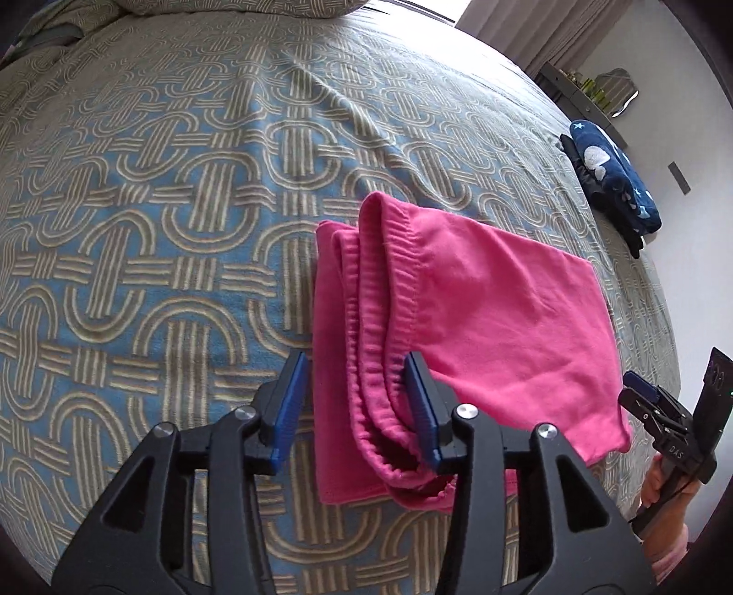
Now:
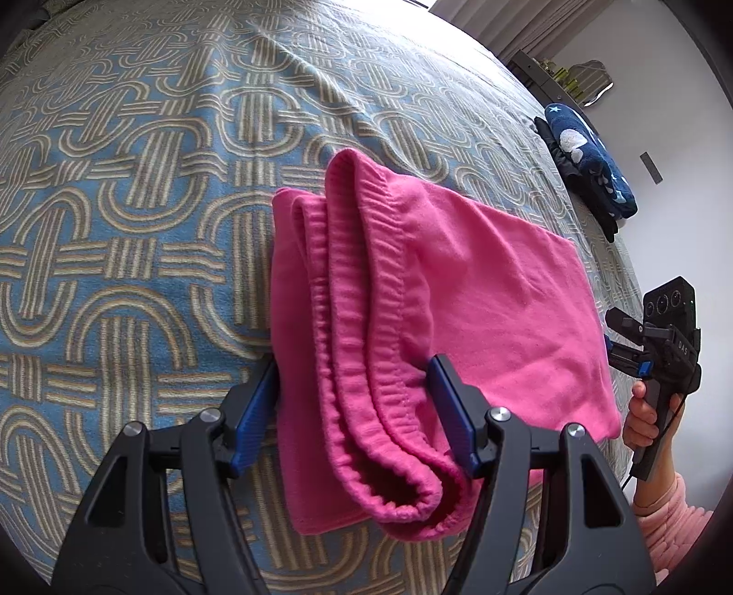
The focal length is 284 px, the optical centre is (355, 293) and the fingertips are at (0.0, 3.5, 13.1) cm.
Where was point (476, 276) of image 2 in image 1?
[491, 296]
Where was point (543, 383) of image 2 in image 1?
[551, 393]
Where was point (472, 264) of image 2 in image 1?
[488, 284]
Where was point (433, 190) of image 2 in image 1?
[453, 220]
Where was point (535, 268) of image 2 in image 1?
[549, 288]
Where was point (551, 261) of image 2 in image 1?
[566, 280]
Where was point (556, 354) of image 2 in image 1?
[566, 367]
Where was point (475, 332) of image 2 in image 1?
[488, 345]
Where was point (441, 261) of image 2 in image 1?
[456, 284]
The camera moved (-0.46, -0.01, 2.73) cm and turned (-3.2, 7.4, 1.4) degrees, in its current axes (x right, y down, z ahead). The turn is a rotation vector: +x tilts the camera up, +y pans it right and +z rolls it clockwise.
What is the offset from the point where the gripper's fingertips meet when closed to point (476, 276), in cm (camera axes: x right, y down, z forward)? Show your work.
In image 1: (491, 296)
Lens distortion: too large to triangulate
Estimated depth: about 14.1 cm
Right of the camera: about 6.4 cm
Down from the camera: about -0.9 cm
Offset = (right, down, depth) - fingertips = (6.4, -0.9, 14.1) - (0.0, 3.5, 13.1) = (6.4, -4.4, 1.0) cm
Would the fingertips close on that exact spot? no
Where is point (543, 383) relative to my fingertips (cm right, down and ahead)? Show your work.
In image 1: (551, 393)
Lens distortion: too large to triangulate
Estimated depth: about 13.8 cm
Right of the camera: about 11.5 cm
Down from the camera: about 5.5 cm
Offset = (right, down, depth) - fingertips = (11.5, 5.5, 13.8) - (0.0, 3.5, 13.1) = (11.5, 2.0, 0.7) cm
Would the fingertips close on that exact spot? no
